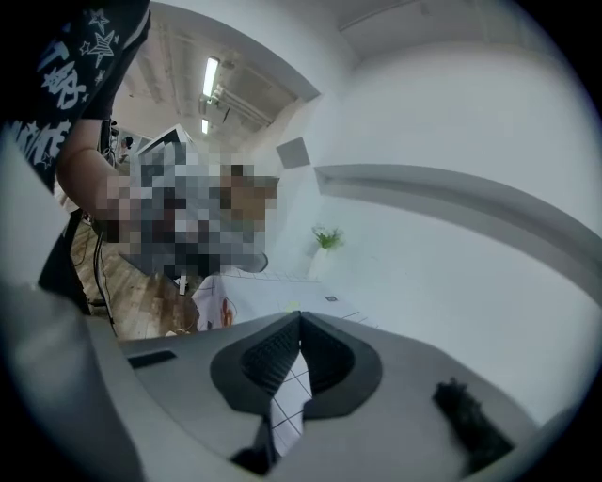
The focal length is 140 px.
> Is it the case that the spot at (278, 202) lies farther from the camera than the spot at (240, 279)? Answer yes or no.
yes
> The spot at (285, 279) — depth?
Approximately 689 millimeters.
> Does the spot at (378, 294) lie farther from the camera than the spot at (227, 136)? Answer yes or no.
no
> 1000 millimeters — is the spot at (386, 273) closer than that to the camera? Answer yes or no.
yes
